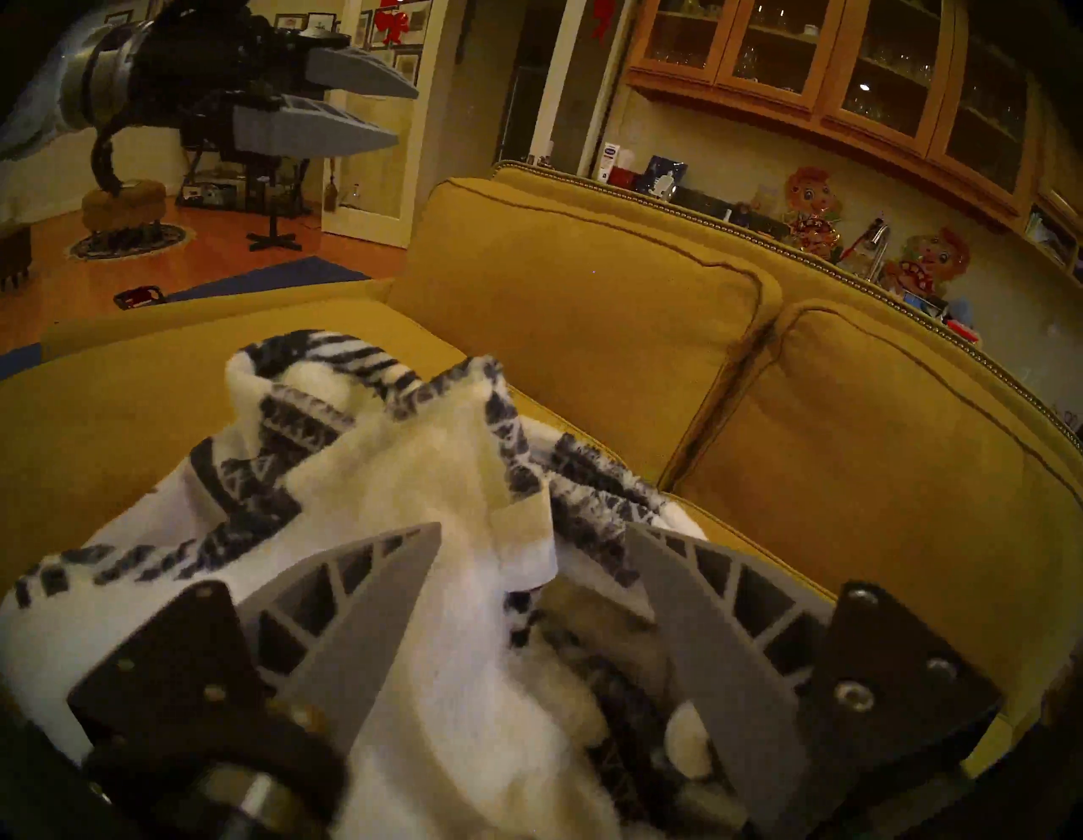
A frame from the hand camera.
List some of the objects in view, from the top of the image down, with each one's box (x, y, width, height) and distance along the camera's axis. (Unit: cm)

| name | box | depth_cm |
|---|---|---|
| red cartoon figure decoration | [374, 0, 36, 46] | 254.8 |
| wooden glass-door cabinet | [629, 0, 109, 83] | 147.1 |
| framed picture | [397, 0, 34, 46] | 257.1 |
| red cartoon figure decoration | [591, 0, 25, 41] | 155.1 |
| framed picture | [352, 9, 22, 41] | 264.4 |
| framed picture | [393, 52, 28, 34] | 268.9 |
| yellow sofa | [0, 166, 1083, 602] | 43.7 |
| red cartoon figure decoration | [783, 166, 59, 94] | 160.4 |
| blue rug | [0, 256, 369, 124] | 248.5 |

